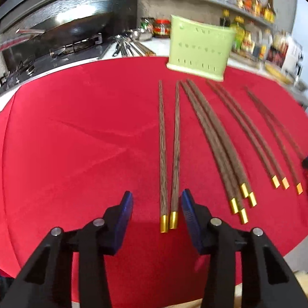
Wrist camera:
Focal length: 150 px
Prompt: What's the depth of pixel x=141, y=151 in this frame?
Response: 16.5cm from the camera.

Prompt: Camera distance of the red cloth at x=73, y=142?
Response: Close to 17.0cm.

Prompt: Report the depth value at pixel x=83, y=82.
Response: It's 26.1cm away.

